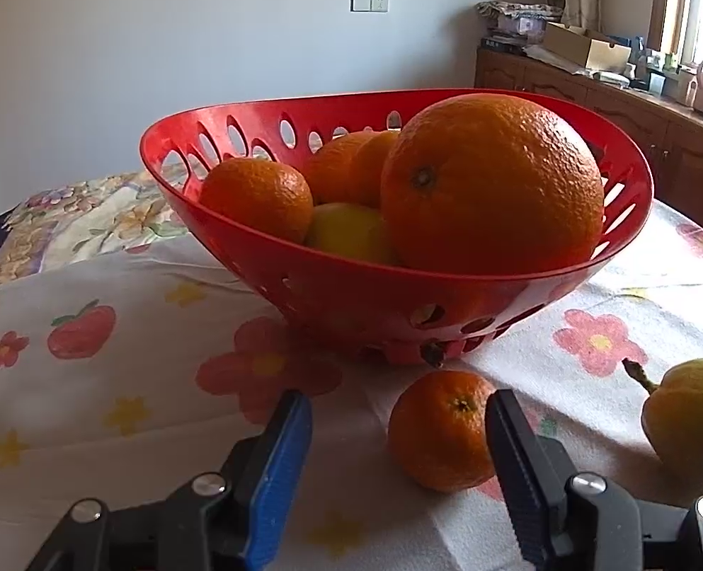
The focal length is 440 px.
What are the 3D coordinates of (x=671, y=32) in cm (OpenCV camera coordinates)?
(132.0, -109.9, 123.5)

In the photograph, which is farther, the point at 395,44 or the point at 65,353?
the point at 395,44

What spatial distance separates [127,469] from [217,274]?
5.52 inches

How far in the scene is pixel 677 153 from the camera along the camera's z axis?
1.04 metres

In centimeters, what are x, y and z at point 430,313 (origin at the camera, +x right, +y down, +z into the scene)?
(2.3, 0.8, 12.8)

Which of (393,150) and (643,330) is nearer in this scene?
(393,150)

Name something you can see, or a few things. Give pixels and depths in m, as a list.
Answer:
- mandarin (439, 439): 0.133 m

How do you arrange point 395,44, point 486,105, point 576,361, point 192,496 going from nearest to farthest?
1. point 192,496
2. point 486,105
3. point 576,361
4. point 395,44

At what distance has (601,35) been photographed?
1.44 metres

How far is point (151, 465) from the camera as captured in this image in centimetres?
15.9

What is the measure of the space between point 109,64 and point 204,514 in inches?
77.90

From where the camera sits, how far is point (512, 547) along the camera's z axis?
130mm

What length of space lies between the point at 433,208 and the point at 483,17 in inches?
87.39

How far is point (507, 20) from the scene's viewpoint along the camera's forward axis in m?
1.64

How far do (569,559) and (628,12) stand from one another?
7.044ft

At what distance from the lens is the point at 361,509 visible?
0.482ft

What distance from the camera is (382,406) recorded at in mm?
186

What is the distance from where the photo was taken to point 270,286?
142mm
